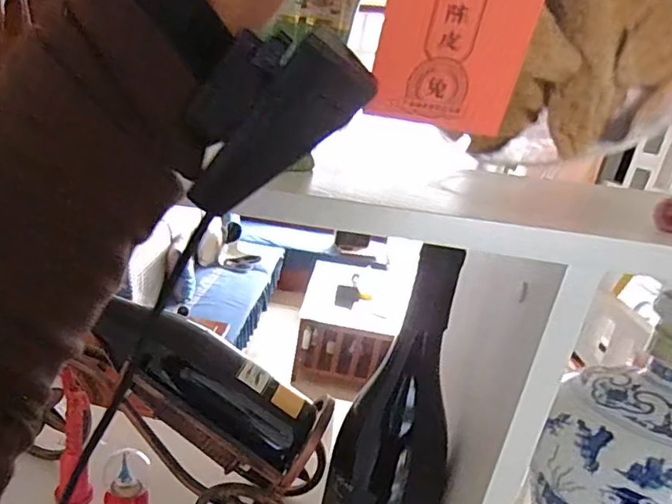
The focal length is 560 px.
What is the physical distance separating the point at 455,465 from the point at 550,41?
30.1cm

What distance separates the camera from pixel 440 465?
433 mm

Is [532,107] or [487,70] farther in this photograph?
[532,107]

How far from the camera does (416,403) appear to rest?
0.42m

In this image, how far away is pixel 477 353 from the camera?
441 mm

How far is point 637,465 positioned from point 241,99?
1.221ft

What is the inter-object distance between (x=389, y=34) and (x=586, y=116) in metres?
0.12

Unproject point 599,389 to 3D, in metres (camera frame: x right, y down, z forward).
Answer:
(0.185, 0.106, 0.461)

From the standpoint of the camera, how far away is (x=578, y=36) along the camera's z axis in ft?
0.88

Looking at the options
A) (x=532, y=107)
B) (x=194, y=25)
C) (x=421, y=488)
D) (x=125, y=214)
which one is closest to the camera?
(x=194, y=25)

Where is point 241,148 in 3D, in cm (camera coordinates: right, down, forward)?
(-3.4, -3.4, 19.1)

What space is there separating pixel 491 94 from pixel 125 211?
0.14m

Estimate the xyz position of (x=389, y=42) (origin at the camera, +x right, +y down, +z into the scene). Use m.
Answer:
(0.015, -0.073, 0.218)

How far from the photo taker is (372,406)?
42.7 cm

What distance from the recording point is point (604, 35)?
10.59 inches

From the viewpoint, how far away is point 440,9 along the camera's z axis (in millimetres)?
215

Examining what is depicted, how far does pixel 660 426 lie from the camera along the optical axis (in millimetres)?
424

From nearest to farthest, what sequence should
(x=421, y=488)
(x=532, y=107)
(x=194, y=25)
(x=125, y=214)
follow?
(x=194, y=25)
(x=125, y=214)
(x=532, y=107)
(x=421, y=488)

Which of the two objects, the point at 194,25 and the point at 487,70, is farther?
the point at 487,70

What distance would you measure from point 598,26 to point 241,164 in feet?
0.54

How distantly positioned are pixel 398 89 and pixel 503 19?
0.125 feet

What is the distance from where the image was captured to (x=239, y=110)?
0.18 metres
